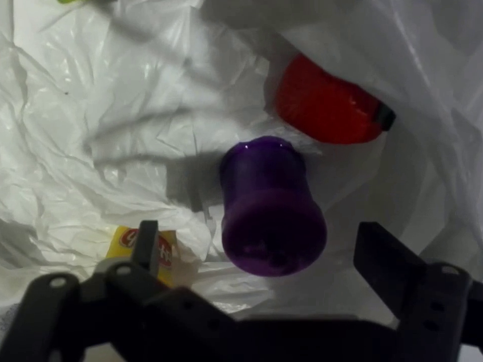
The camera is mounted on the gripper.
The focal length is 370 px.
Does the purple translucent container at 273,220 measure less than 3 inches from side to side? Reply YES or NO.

YES.

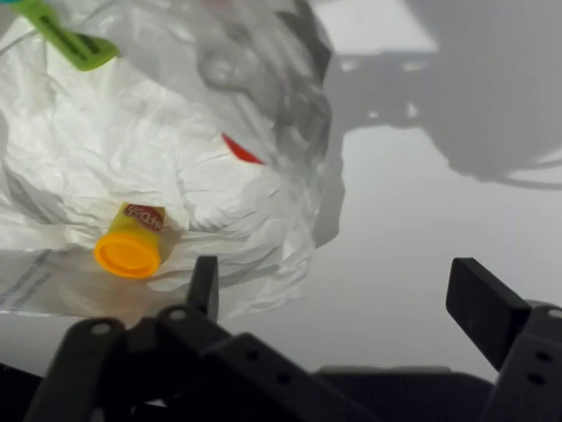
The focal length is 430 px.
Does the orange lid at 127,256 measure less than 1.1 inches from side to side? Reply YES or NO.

NO.

